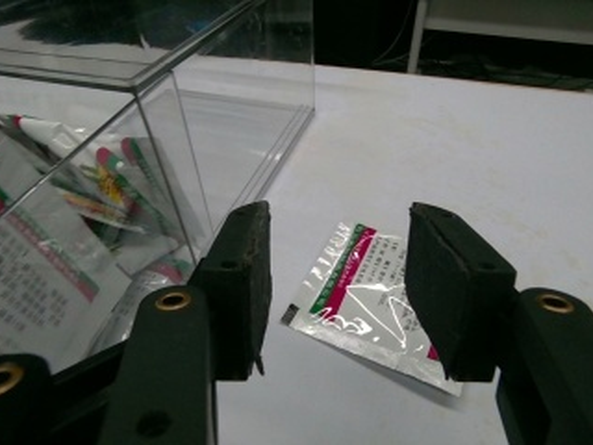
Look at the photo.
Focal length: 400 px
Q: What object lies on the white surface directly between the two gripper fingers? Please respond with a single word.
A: Sachet
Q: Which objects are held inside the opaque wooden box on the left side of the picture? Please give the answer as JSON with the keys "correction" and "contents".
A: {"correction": "The box on the left is transparent, not opaque wood.", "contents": "several printed packets"}
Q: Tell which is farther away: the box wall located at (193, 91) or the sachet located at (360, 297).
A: the sachet
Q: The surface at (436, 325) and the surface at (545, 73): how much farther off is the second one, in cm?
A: 173.8 cm
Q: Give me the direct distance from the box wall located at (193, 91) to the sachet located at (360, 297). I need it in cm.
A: 12.3 cm
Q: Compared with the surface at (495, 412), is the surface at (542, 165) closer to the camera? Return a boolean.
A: false
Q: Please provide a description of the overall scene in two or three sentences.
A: A black two-fingered gripper is positioned above a white tabletop, with a printed silvery-white packet lying between its fingers. To the left stands a transparent box holding several similar packets with green and magenta stripes. The background beyond the table is mostly dark.
